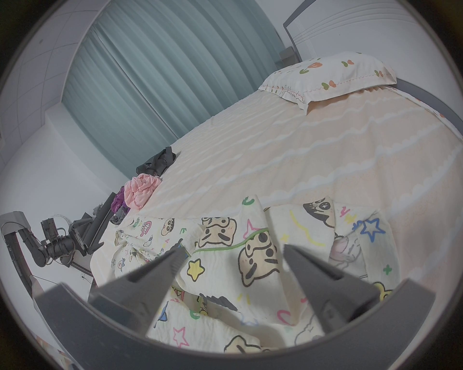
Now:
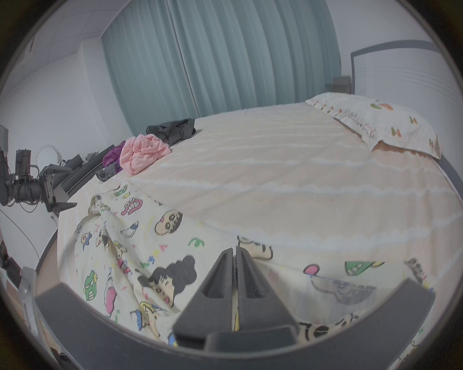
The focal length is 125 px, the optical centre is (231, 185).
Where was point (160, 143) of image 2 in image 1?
[150, 178]
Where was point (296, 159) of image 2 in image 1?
[240, 152]
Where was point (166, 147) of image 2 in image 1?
[156, 178]
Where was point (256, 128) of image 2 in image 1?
[217, 136]
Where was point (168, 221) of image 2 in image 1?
[167, 226]
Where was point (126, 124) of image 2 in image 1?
[117, 169]
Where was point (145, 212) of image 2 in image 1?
[154, 227]
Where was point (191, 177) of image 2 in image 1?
[177, 194]
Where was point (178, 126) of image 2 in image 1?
[160, 158]
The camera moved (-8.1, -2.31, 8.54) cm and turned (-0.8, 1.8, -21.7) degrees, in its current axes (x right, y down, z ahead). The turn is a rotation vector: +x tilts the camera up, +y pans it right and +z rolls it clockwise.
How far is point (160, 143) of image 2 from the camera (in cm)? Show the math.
Match in image 1: (150, 178)
Lens distortion: too large to triangulate
Estimated depth ≈ 42.0 cm
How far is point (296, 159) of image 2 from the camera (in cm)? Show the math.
Match in image 1: (240, 152)
Lens distortion: too large to triangulate
Estimated depth ≈ 21.9 cm
